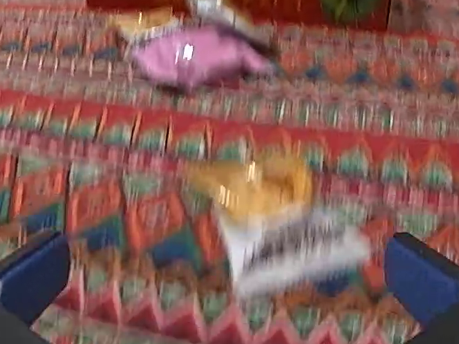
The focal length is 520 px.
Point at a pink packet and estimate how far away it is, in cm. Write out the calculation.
Pixel: (186, 59)
Edges: (139, 70), (249, 45)
Apparent span = √((249 − 139)² + (70 − 45)²) = 113 px
Actual span ≈ 8.6 cm
Distance = focal length × actual span / apparent span = 520 × 8.6 / 113 = 39.6 cm
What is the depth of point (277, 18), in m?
0.488
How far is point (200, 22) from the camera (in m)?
0.416
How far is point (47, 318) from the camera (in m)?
0.187
